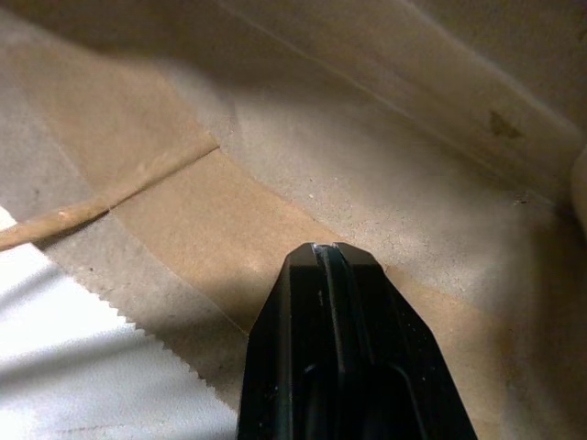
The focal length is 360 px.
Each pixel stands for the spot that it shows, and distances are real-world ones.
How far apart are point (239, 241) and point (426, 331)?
5.4cm

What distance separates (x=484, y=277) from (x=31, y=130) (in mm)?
133

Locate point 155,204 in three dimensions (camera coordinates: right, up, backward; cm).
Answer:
(-3.5, 0.4, -9.7)

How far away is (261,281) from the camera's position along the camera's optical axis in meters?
0.096

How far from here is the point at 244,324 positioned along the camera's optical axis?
3.56 inches

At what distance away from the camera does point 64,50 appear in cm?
9.8

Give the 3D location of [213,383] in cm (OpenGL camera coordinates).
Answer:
(-1.8, -3.9, -8.7)

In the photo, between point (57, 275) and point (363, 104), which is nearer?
point (57, 275)

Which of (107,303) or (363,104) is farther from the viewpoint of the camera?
(363,104)

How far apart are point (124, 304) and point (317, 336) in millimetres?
52

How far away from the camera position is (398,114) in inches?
5.05

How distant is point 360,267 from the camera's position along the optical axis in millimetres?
75

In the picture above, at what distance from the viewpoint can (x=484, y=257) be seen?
114 millimetres

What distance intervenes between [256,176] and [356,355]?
0.223 ft

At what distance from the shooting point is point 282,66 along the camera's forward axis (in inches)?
4.75

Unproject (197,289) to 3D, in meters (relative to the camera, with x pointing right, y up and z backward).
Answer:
(-0.023, -0.017, -0.092)

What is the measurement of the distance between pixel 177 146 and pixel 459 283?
0.305 ft

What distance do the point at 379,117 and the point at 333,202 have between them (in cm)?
3.7

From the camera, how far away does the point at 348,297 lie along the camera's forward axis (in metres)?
0.070

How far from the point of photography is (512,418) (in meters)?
0.093
